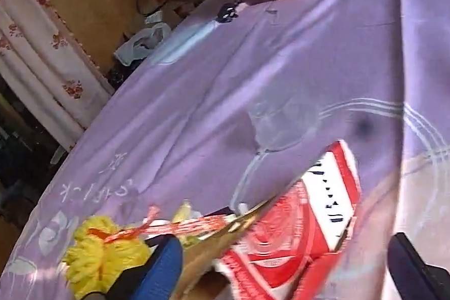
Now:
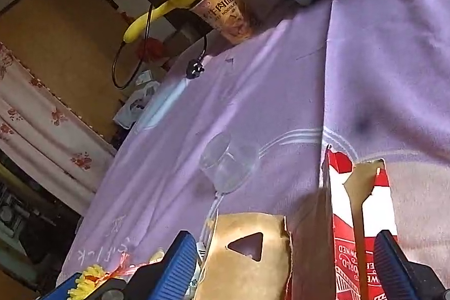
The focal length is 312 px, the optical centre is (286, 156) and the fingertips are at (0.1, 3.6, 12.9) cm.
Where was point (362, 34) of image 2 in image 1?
[440, 21]
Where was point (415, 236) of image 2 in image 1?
out of view
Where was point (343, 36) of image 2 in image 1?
[417, 17]
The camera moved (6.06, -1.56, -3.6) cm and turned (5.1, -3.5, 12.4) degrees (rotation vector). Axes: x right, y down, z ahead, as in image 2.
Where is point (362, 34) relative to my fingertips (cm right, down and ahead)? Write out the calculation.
In image 1: (440, 21)
Lens distortion: too large to triangulate
Depth ≈ 30.8 cm
Right of the camera ≈ 8.1 cm
Down from the camera ≈ -12.9 cm
From the fingertips = (right, down, depth) - fingertips = (8.1, -12.9, 30.8) - (0.1, 3.6, 12.9) = (8.0, -16.5, 17.9) cm
Between the fingers? no
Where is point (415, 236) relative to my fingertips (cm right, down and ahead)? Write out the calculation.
In image 1: out of view, so can't triangulate
Depth ≈ 14.9 cm
Right of the camera ≈ 6.7 cm
Down from the camera ≈ 4.2 cm
From the fingertips = (right, down, depth) - fingertips = (6.7, 4.2, 14.9) - (0.1, 3.6, 12.9) = (6.6, 0.6, 2.0) cm
Between the fingers? no
